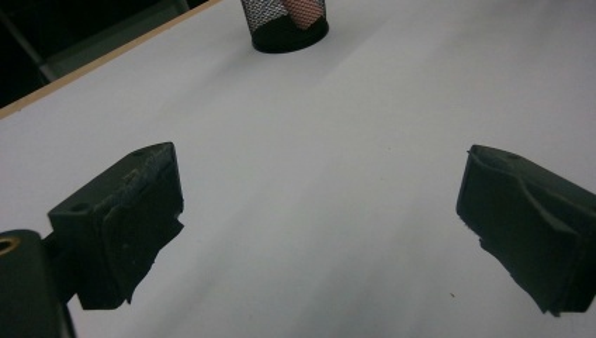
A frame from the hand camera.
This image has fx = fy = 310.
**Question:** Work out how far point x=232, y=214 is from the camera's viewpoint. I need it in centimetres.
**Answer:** 17.3 centimeters.

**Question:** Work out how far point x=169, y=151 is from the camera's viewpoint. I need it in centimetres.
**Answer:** 8.9 centimeters.

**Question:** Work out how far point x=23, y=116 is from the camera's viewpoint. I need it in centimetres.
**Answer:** 31.6 centimeters.

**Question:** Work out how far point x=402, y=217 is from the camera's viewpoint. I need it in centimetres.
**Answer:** 15.2 centimeters.

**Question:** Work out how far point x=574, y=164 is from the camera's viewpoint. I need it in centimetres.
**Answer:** 15.6 centimeters.

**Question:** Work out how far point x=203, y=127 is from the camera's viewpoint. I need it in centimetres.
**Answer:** 24.0 centimeters.

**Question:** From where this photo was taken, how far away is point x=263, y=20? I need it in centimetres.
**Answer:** 29.8 centimeters.

